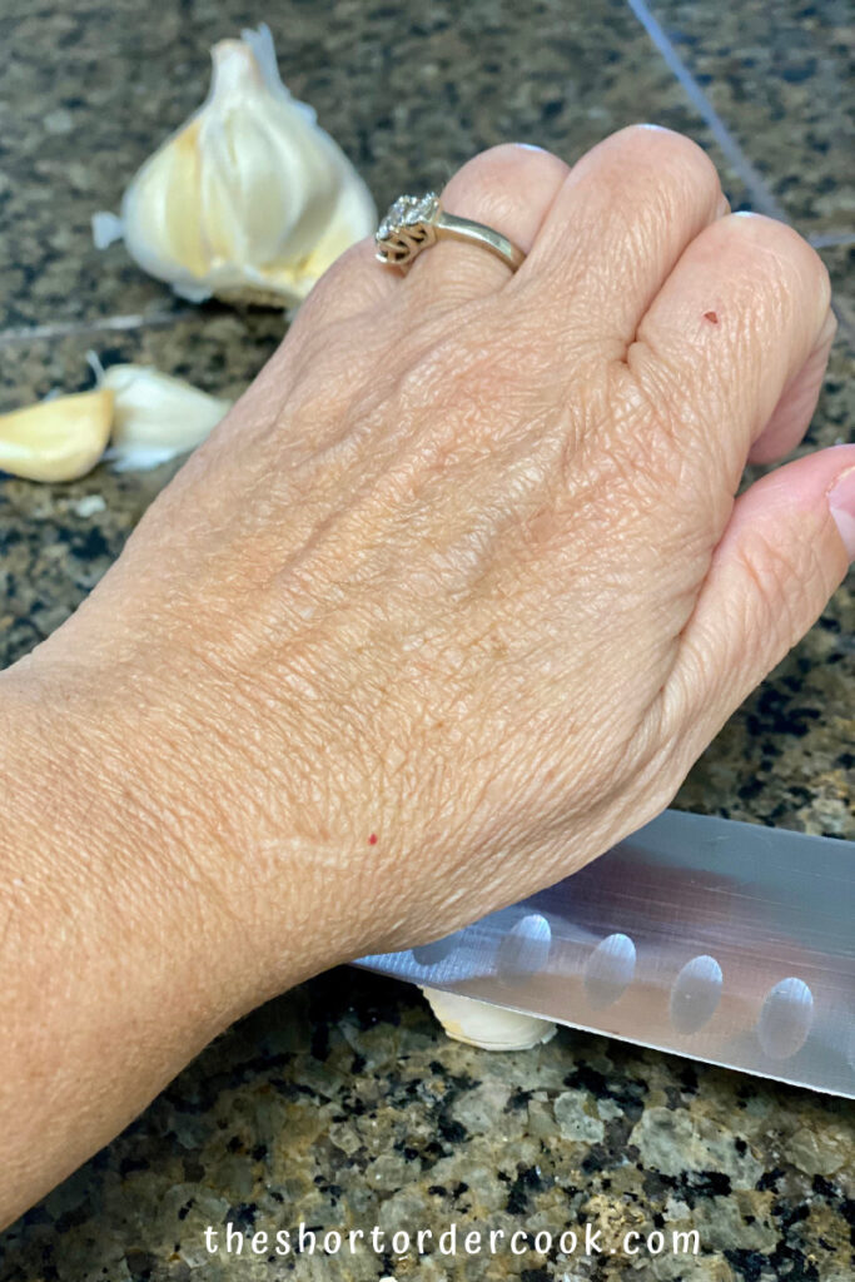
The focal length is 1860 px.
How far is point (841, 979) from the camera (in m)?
0.23
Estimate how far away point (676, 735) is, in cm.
22.9
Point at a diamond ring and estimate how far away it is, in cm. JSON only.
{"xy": [432, 227], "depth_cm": 25.7}
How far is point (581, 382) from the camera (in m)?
0.24
